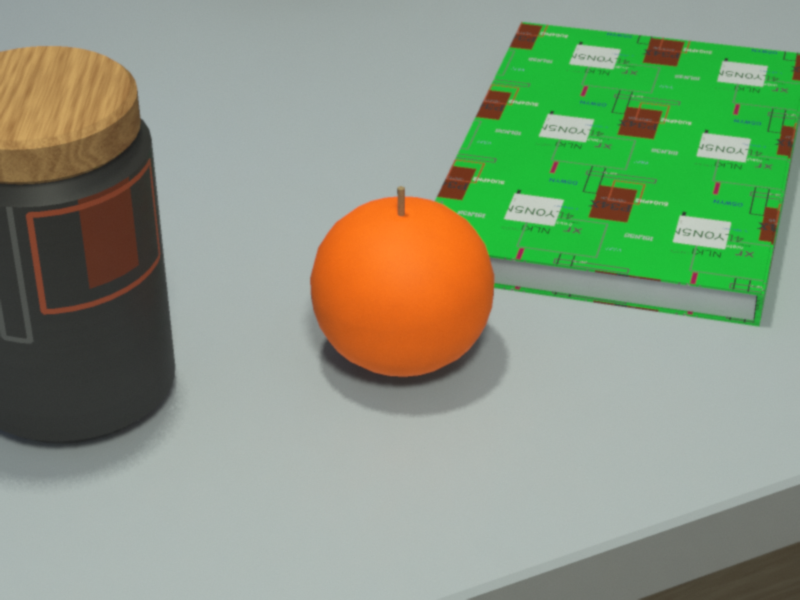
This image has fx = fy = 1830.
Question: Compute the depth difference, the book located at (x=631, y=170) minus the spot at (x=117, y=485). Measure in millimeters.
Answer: 126 mm.

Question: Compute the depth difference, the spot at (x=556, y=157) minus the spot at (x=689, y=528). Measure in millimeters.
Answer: 147 mm.

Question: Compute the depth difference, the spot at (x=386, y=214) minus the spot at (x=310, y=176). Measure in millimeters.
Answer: -130 mm.

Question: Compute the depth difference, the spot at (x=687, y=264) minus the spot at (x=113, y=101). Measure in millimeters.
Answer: 105 mm.

